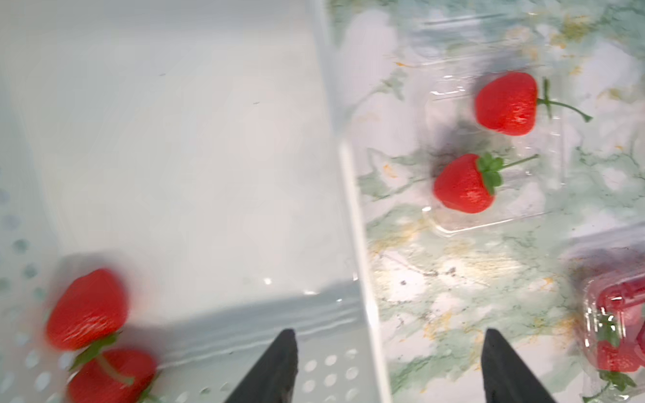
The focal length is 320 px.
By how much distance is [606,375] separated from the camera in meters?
0.241

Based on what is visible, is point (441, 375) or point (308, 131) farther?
point (441, 375)

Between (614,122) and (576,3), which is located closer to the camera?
(576,3)

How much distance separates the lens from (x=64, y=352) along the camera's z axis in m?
0.267

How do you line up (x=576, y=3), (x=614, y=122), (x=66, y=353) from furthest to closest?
(x=66, y=353) → (x=614, y=122) → (x=576, y=3)

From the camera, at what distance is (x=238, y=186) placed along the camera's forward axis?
0.241m

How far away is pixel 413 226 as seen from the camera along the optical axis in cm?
25.2

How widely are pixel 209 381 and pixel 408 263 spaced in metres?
0.163

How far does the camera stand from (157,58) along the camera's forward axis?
0.736 ft

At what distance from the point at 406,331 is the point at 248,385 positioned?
0.752 feet

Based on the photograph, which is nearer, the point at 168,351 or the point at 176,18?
the point at 176,18

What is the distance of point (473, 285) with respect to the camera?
10.44 inches

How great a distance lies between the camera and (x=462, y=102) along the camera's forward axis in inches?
8.70

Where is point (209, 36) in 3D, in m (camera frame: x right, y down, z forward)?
(-0.072, -0.102, 0.219)

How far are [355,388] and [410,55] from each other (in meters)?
0.210

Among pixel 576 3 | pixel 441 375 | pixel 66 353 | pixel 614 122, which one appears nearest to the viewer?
pixel 576 3

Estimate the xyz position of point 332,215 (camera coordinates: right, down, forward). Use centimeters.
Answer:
(0.9, 0.9, 24.4)

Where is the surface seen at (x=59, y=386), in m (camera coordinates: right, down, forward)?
(-0.169, 0.112, 0.265)

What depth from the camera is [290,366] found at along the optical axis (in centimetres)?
10.0

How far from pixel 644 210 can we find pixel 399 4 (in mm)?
261

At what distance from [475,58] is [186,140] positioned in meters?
0.209

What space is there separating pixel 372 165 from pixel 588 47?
0.595 feet

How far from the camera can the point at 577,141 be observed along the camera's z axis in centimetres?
22.2
